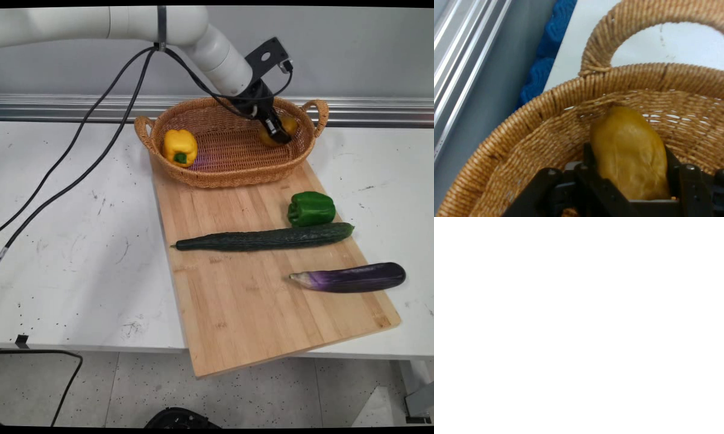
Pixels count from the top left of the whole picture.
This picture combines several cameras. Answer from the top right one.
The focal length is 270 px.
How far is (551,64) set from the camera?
0.524m

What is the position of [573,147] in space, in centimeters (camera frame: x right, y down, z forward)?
(-0.5, 3.1, 21.6)

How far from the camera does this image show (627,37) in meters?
0.153

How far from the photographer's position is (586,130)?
210mm

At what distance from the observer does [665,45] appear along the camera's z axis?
0.288 m

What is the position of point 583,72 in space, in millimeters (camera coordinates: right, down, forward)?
(3, -23, 176)

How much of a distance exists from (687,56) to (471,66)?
28.7 centimetres

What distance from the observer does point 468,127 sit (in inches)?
17.73

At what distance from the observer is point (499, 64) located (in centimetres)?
48.6

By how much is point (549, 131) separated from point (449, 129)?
24.1 cm

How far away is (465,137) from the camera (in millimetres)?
450

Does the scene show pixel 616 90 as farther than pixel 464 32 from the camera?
No

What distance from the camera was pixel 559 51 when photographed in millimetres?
300

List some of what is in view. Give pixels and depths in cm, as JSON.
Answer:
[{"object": "handle", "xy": [634, 26], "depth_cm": 14.7}, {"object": "rounded yellow-brown potato", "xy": [629, 149], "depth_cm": 15.4}]

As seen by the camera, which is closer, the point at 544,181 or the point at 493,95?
the point at 544,181

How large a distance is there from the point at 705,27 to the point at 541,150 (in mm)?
218

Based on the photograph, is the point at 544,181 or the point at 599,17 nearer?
the point at 544,181

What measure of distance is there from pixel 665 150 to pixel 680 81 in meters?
0.046
